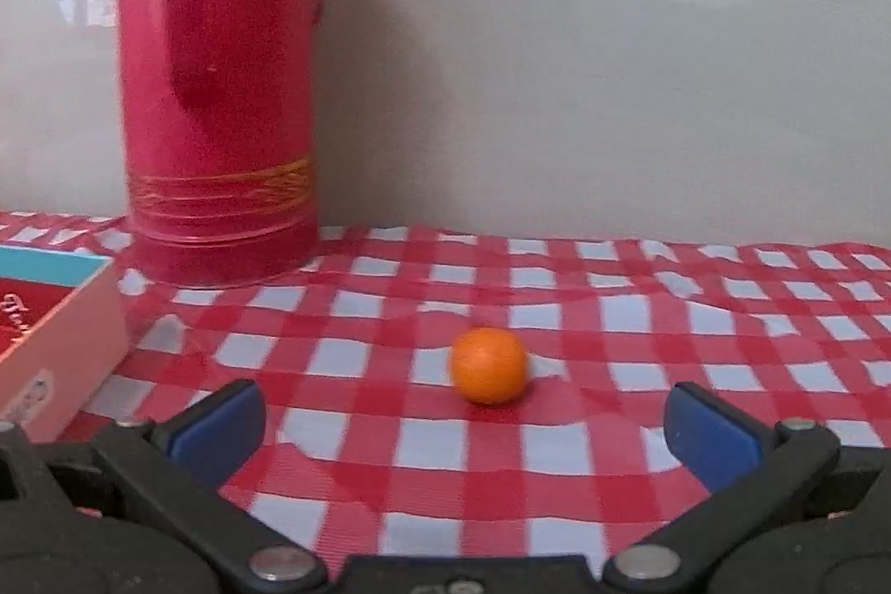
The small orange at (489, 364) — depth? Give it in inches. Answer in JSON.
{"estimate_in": 11.1}
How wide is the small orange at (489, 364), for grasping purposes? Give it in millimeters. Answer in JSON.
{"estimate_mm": 39}
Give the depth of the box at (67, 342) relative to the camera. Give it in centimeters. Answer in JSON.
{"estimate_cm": 24.8}
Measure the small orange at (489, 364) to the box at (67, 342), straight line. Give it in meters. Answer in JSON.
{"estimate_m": 0.204}
